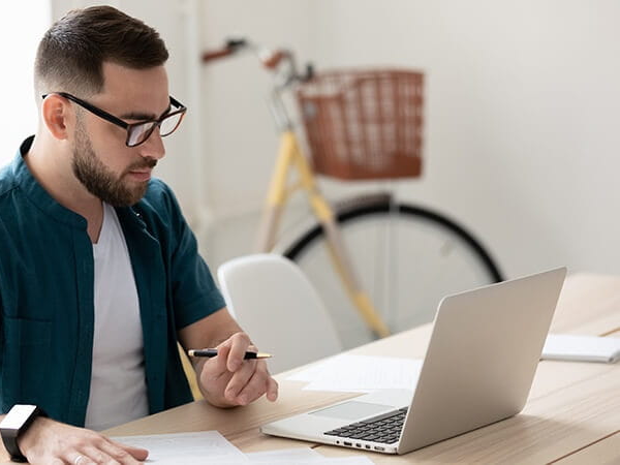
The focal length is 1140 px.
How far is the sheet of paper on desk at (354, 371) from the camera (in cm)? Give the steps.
Edge pixels: (287, 375), (418, 379)
Physical size ≈ 21.2 cm
Size in the image = sqrt((418 - 287)^2 + (379 - 375)^2) = 131 px
Distance from the camera = focal length * physical size / size in the image = 1140 * 21.2 / 131 = 184.5 cm
